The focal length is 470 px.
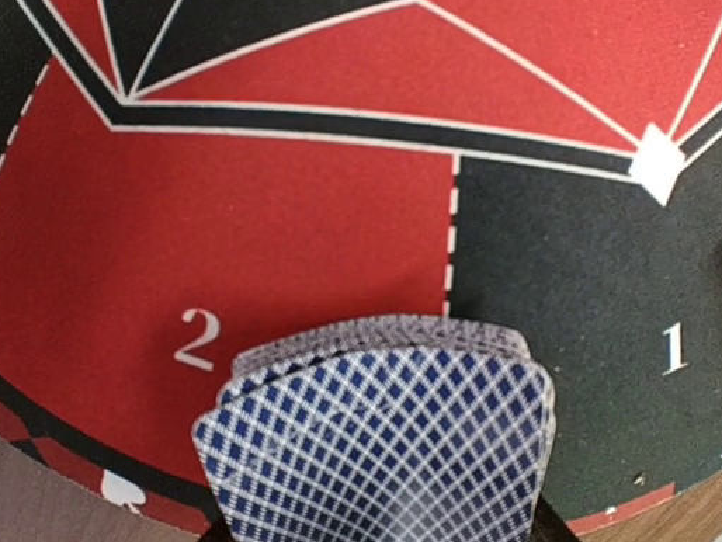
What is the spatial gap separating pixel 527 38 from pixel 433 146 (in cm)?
2.9

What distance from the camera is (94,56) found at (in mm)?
80

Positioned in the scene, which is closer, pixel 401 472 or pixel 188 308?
pixel 401 472

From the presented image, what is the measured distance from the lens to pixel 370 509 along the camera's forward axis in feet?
0.24

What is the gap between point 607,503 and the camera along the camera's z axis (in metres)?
0.11

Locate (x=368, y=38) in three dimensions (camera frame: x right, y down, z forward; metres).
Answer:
(0.001, -0.043, 0.080)

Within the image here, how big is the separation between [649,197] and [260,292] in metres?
0.08

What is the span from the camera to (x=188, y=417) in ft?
0.33

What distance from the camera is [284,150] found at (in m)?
0.09

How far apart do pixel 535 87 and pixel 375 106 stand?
0.03 meters

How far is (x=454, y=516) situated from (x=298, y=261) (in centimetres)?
5.5

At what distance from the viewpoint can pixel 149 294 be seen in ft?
0.31

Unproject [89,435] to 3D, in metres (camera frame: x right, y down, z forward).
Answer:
(-0.071, 0.043, 0.104)

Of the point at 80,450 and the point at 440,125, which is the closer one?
the point at 440,125

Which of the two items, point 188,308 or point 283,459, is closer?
point 283,459

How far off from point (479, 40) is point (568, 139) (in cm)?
2.6

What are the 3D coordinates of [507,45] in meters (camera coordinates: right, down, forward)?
(0.027, -0.043, 0.079)

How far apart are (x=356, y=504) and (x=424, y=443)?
0.02 m

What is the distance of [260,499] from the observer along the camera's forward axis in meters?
0.07

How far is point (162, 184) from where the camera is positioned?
0.09 metres

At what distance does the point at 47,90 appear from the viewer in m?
0.08
